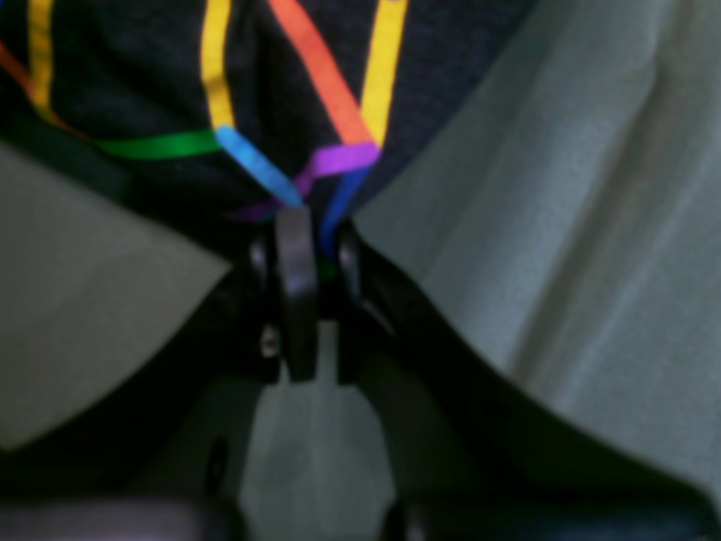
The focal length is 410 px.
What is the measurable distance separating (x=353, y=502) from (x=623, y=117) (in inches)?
5.91

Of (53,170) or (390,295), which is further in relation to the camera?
(53,170)

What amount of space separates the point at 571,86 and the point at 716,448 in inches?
4.79

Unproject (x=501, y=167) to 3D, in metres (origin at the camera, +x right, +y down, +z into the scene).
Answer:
(0.044, -0.033, 0.137)

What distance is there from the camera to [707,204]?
0.137 meters

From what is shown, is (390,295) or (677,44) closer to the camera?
(390,295)

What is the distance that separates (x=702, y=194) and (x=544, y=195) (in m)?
0.047

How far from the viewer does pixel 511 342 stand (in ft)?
0.449

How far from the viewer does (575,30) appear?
0.137 m

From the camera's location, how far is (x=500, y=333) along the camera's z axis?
13.7 cm

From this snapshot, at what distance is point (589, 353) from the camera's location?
0.450ft

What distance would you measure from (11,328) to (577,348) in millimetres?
200

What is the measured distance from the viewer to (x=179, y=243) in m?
0.142

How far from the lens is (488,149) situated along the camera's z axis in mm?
137

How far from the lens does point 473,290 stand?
0.449 ft

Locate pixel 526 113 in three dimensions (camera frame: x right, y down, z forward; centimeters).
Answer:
(5.2, -5.0, 13.7)

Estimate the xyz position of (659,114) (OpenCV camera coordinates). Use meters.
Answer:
(0.092, -0.048, 0.137)

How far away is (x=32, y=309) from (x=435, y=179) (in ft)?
0.506

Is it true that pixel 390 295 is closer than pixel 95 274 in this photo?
Yes

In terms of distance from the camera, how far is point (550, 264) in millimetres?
137
